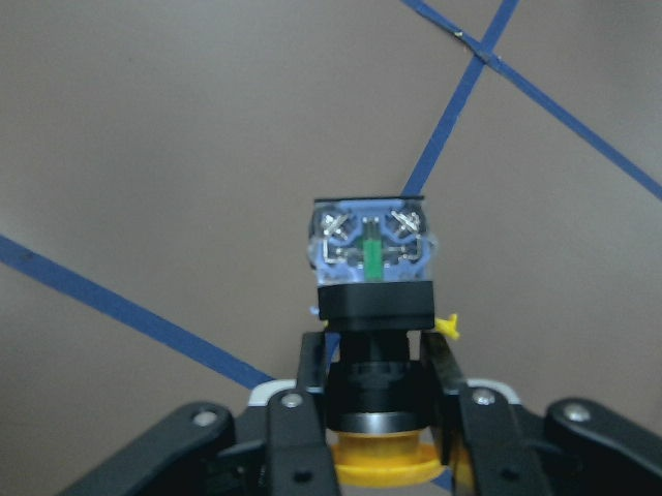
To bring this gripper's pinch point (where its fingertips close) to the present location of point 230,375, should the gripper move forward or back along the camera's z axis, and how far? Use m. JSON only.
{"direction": "forward", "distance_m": 0.068}

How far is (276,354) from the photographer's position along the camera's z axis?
0.774ft

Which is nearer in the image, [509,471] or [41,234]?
[509,471]

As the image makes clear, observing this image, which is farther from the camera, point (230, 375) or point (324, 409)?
point (230, 375)

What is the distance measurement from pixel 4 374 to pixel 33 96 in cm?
10.9

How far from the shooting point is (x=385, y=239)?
14.0cm

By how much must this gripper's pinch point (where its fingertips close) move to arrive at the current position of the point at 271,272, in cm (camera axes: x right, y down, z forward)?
(-4.4, -2.6, 7.1)

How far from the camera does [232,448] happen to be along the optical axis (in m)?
0.102

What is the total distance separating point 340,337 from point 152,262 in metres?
0.107

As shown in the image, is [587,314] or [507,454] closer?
[507,454]

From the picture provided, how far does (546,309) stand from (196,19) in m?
0.261

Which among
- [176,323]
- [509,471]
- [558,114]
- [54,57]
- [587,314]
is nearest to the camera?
[509,471]

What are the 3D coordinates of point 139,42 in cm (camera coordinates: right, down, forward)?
(-8.2, -8.4, 19.8)

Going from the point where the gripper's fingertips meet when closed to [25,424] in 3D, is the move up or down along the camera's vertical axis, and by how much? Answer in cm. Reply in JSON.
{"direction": "down", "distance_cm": 3.3}

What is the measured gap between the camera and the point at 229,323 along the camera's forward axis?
224mm

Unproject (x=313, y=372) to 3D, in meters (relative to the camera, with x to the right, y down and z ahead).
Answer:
(-0.007, 0.034, 0.130)

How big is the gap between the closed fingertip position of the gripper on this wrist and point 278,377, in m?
0.093

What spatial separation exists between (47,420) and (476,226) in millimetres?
231

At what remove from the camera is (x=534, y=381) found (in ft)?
1.030

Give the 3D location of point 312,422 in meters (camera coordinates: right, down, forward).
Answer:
(-0.006, 0.037, 0.103)

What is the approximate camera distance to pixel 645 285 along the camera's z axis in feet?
1.154

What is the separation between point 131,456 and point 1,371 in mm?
132

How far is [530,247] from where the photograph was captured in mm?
299

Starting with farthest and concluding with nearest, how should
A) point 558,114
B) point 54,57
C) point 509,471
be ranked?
1. point 558,114
2. point 54,57
3. point 509,471

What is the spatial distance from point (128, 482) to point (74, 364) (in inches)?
5.24

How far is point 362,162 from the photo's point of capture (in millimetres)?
245

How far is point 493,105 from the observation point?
0.278 m
